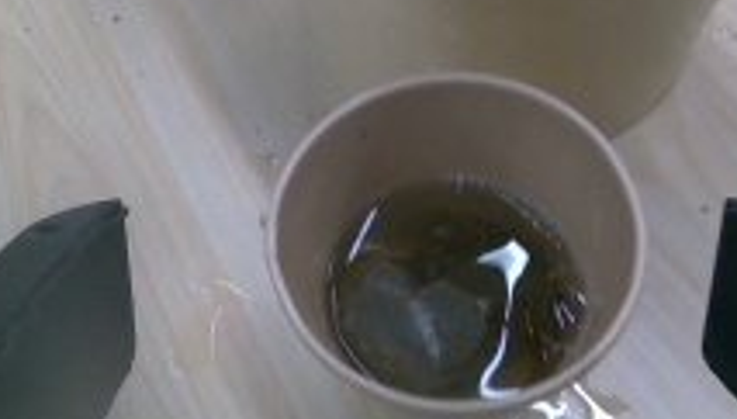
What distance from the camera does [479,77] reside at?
163 millimetres

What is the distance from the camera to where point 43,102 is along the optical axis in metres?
0.278

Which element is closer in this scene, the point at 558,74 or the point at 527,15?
the point at 527,15

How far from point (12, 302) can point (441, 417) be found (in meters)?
0.089

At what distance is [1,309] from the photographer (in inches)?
2.79

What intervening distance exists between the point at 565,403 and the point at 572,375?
0.083 metres

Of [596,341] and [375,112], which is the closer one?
[596,341]

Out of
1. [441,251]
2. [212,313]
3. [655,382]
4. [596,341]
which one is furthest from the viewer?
[212,313]

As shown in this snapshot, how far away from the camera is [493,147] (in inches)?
7.03

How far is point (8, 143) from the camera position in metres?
0.271

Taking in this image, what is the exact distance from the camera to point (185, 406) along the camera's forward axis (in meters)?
0.220

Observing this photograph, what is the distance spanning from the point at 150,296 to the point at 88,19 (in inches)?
4.99

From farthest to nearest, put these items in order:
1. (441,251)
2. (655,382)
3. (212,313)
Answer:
(212,313) → (655,382) → (441,251)

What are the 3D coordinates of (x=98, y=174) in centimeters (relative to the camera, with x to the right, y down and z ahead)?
(-9.4, -1.2, 26.0)

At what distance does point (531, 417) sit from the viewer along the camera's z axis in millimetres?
210

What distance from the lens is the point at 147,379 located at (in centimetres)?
22.5

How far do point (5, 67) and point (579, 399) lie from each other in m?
0.240

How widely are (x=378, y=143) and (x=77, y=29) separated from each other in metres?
0.176

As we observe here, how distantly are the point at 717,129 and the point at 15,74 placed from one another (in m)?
0.254

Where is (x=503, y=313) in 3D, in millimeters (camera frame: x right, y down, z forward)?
(31, 24, 176)

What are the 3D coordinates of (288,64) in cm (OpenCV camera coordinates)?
(-2.9, -5.3, 27.4)

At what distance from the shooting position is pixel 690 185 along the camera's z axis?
23.7 cm

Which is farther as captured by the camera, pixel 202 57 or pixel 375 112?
pixel 202 57
